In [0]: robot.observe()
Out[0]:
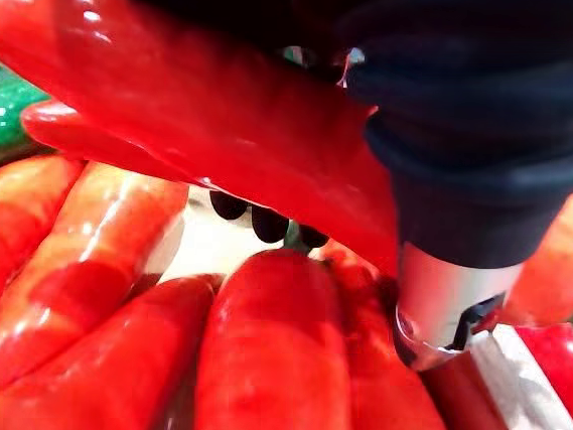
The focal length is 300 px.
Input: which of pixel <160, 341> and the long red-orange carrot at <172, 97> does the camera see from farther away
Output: Pixel <160, 341>.
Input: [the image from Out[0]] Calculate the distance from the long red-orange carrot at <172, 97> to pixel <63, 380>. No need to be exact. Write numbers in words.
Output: Six centimetres.
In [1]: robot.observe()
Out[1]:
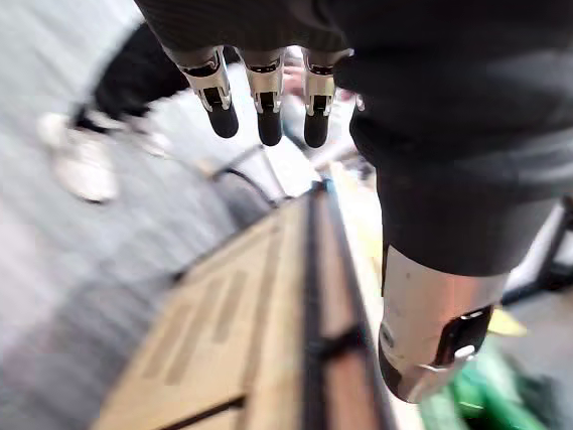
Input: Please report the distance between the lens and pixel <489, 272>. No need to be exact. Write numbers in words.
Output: Six centimetres.
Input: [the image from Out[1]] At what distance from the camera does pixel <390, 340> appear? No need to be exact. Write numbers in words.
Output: Nine centimetres.
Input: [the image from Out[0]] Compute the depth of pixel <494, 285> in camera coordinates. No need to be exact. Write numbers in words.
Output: Six centimetres.
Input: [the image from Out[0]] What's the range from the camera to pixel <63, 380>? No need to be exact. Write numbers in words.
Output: Six centimetres.
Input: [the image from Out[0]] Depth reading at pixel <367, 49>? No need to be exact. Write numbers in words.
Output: Five centimetres.
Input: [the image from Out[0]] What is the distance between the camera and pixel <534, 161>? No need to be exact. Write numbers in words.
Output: Four centimetres.
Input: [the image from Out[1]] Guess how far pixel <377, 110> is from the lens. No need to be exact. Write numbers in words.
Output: Six centimetres.
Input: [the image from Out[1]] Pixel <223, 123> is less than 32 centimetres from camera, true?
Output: Yes.
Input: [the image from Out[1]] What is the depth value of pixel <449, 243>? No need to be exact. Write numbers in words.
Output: Six centimetres.
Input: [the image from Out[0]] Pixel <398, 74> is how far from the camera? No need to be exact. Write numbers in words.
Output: Five centimetres.
